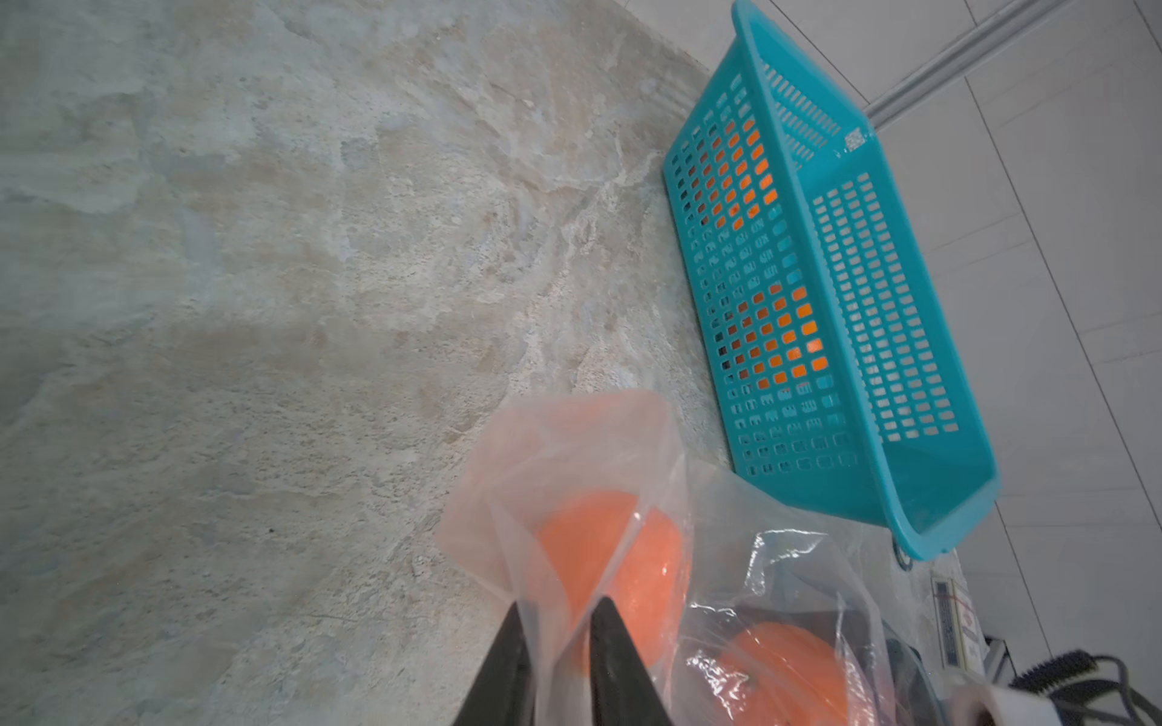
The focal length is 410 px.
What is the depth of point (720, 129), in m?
0.293
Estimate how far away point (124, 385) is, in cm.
13.3
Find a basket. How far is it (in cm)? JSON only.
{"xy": [857, 437], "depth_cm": 22.1}
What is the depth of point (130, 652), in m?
0.119
